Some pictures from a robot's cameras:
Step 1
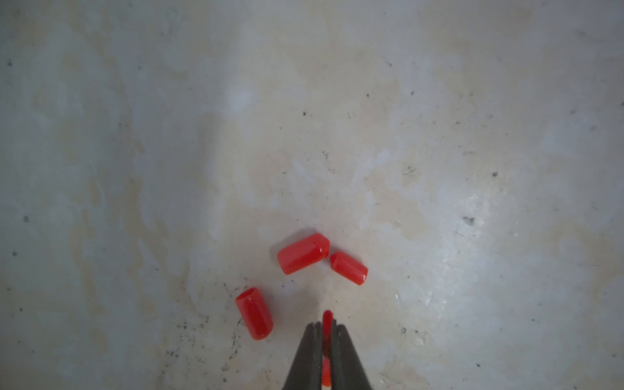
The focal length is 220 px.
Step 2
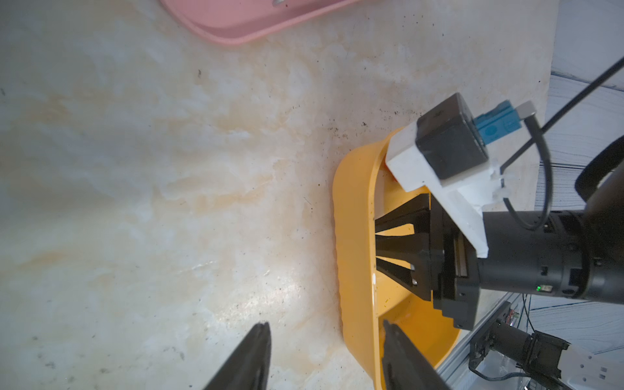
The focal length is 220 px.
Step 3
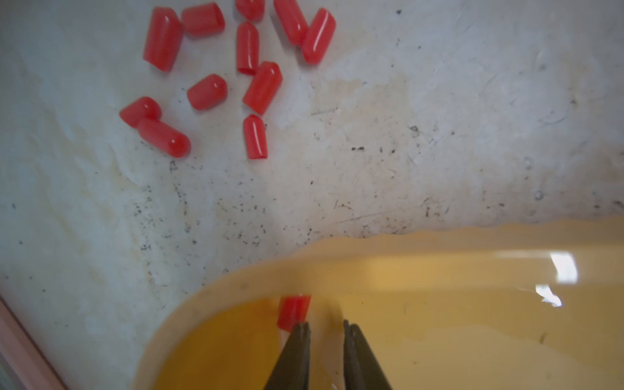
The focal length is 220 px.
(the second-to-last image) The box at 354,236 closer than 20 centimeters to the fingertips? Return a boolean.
True
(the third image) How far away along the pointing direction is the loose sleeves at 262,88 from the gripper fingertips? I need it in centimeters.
Roughly 3.9 centimeters.
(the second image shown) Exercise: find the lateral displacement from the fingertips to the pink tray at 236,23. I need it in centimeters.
Looks like 5.3 centimeters left.
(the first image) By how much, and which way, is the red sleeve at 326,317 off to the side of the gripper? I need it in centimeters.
For the red sleeve at 326,317: 0.5 centimeters right.
